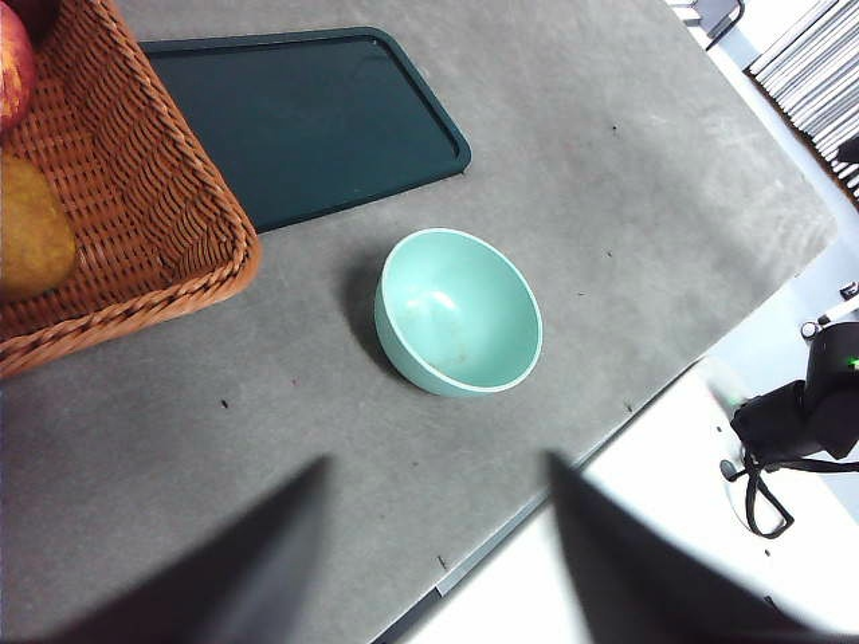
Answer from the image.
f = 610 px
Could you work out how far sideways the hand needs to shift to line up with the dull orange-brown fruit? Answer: 19.0 centimeters to the left
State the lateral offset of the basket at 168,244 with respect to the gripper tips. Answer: 15.9 centimeters to the left
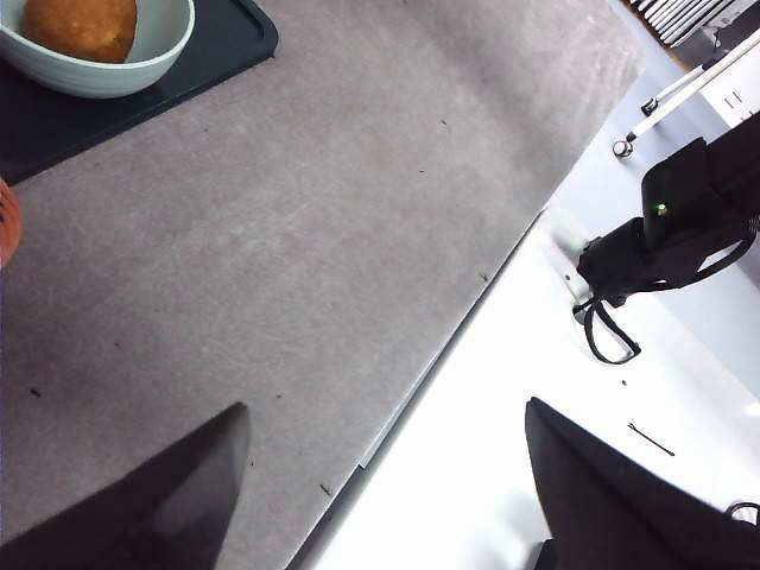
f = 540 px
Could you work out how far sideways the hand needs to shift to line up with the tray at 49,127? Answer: 20.0 centimeters to the left
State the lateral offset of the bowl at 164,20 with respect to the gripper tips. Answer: 14.6 centimeters to the left
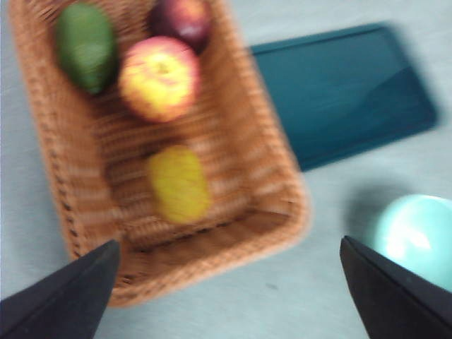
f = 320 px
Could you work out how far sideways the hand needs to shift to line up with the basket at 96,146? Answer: 13.1 centimeters to the left
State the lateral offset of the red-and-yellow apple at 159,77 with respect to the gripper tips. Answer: 6.2 centimeters to the left
